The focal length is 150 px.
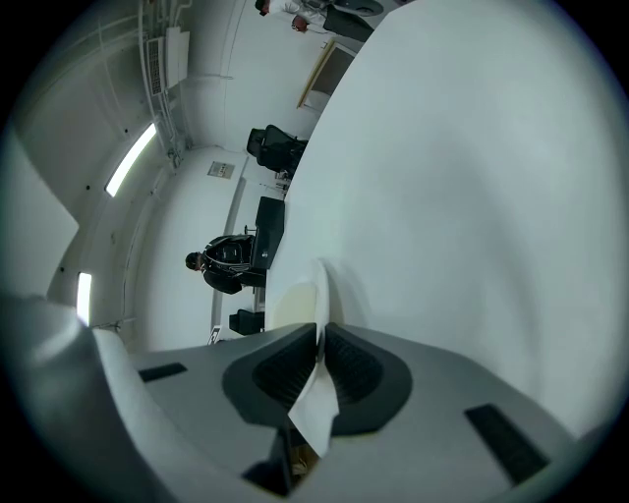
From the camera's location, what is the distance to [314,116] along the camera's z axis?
2.333m

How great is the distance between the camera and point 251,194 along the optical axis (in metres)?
2.980

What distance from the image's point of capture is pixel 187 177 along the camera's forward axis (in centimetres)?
247.6

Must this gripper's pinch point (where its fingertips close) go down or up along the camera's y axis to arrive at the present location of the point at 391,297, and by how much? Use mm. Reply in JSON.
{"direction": "up", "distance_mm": 25}

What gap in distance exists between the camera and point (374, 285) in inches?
3.79

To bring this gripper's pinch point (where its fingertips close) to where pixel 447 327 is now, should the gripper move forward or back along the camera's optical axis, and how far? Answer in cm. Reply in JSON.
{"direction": "back", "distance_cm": 5.7}

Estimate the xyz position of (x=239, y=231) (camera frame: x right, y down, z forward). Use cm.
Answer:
(-153.6, -37.1, 268.9)

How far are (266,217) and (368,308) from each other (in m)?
0.383

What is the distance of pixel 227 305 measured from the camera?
7.447 feet

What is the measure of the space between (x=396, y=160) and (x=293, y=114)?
3466mm

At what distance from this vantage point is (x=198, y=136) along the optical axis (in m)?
2.460

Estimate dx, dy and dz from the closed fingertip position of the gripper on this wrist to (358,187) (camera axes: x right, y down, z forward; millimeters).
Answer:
(44, -112, 23)

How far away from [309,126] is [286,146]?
1576mm

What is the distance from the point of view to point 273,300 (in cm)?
42.6

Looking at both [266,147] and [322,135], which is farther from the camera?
[266,147]

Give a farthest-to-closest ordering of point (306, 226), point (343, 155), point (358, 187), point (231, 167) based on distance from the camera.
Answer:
point (231, 167) > point (306, 226) > point (343, 155) > point (358, 187)

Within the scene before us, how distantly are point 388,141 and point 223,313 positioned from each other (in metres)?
2.949

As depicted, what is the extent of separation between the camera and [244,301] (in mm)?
2395

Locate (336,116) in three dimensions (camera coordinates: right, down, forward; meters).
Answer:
(0.032, -0.229, 0.201)

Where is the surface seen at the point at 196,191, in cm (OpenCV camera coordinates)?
(-258.1, -125.7, 250.2)

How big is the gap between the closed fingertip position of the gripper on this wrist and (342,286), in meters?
0.043

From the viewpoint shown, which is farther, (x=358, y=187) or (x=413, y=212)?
(x=358, y=187)

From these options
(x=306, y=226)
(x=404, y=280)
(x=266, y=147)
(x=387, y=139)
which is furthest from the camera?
(x=266, y=147)

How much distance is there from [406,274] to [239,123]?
3978mm

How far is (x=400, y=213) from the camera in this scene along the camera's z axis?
8.5 centimetres

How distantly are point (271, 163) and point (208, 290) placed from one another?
2.277 metres

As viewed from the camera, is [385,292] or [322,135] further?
[322,135]
